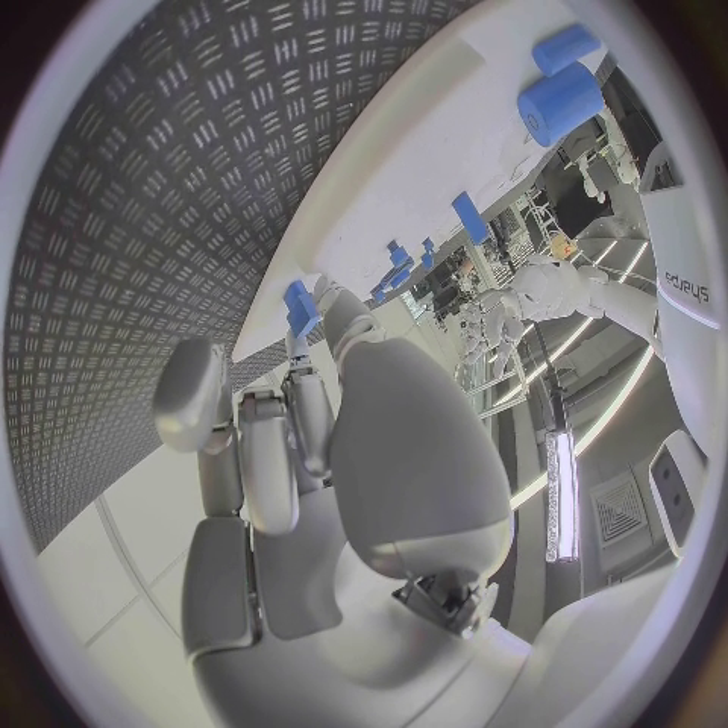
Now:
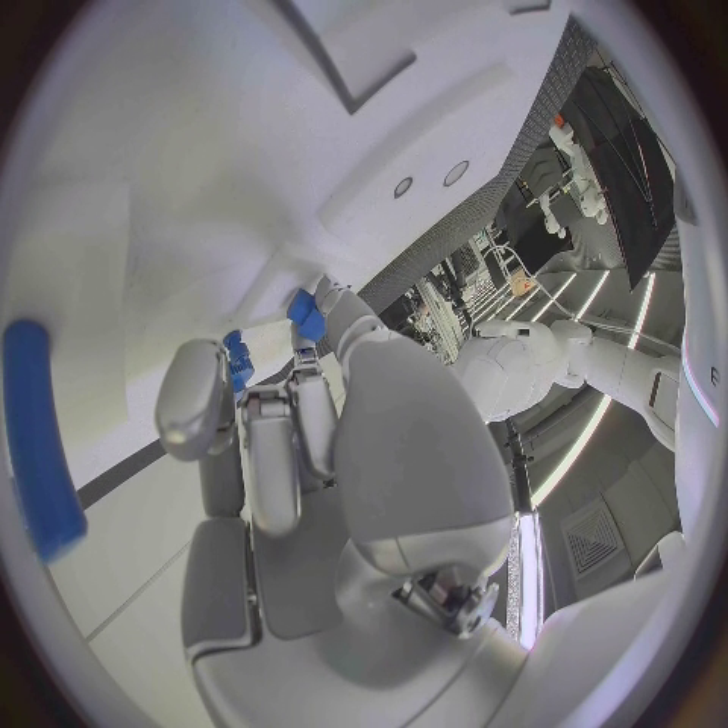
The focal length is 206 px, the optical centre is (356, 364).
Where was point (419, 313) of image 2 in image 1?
[462, 271]
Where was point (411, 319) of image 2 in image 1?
[456, 276]
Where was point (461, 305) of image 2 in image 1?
[507, 257]
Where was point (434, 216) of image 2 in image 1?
[502, 192]
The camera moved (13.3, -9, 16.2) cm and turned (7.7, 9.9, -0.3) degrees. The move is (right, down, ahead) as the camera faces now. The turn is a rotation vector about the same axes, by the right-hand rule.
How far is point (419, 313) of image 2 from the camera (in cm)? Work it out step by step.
Same point in image 1: (462, 271)
Lens distortion: too large to triangulate
Depth by eye ≈ 189.5 cm
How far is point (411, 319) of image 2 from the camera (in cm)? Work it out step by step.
Same point in image 1: (456, 276)
Lens distortion: too large to triangulate
Depth by eye ≈ 184.9 cm
